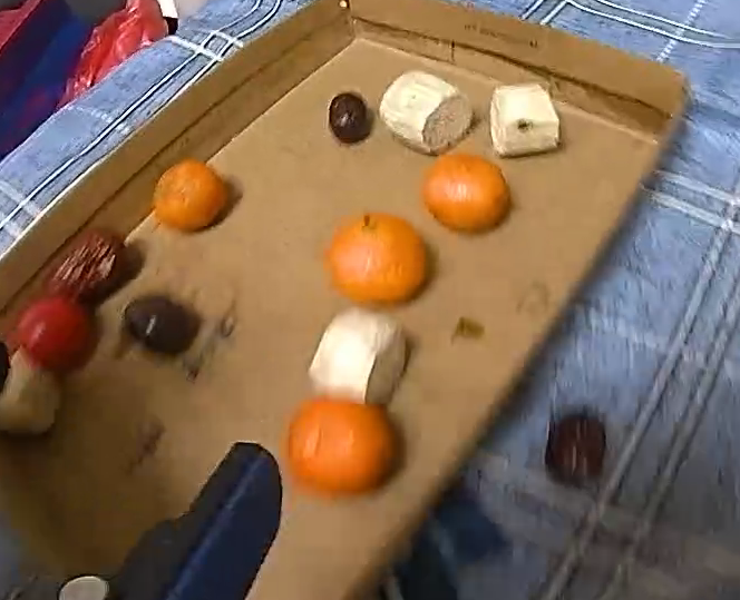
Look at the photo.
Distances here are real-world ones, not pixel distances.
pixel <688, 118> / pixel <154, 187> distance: 10.2 in
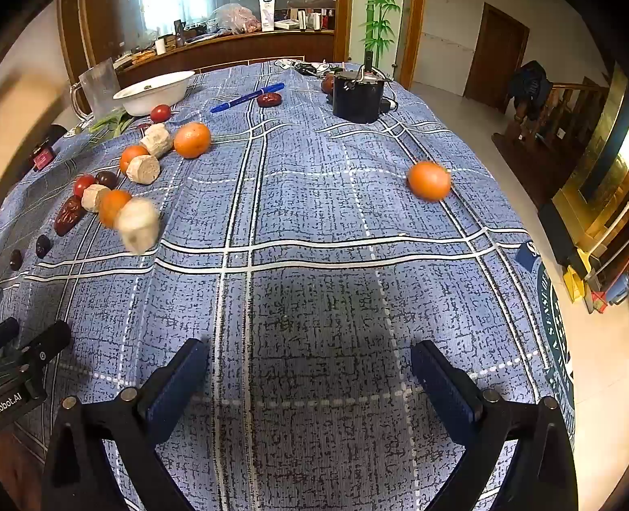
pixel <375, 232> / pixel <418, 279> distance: 1.6 in
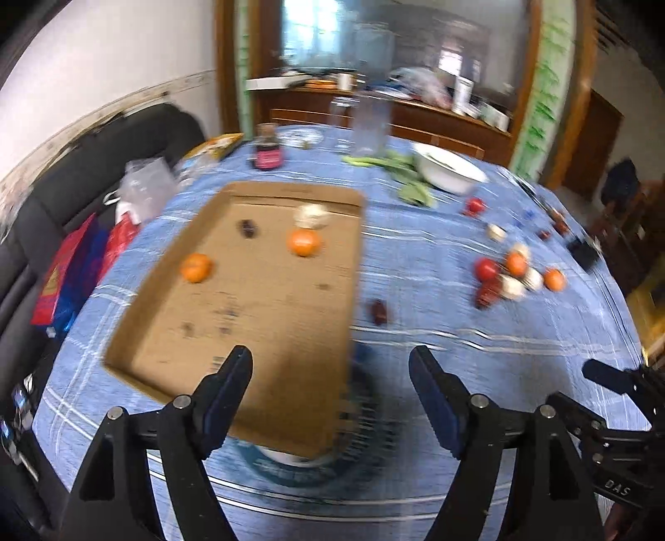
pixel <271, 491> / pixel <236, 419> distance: 2.5 in
